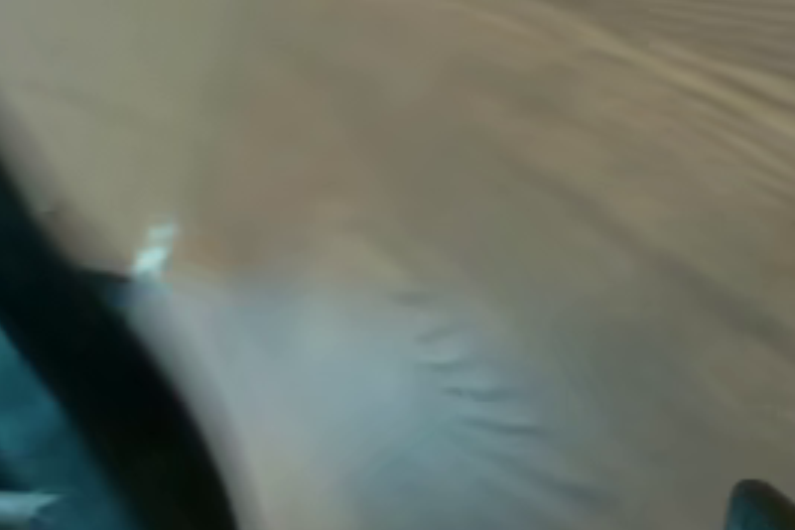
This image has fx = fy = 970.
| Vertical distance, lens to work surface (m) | 0.263 |
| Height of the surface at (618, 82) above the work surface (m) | 0.000 |
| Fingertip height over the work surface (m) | 0.205 |
